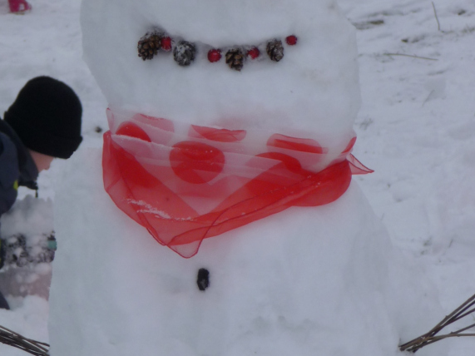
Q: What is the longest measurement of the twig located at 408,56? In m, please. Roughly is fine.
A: about 0.2 m
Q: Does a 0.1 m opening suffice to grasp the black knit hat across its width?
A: nope
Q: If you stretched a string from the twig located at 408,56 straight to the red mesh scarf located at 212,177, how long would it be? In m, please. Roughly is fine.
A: about 1.8 m
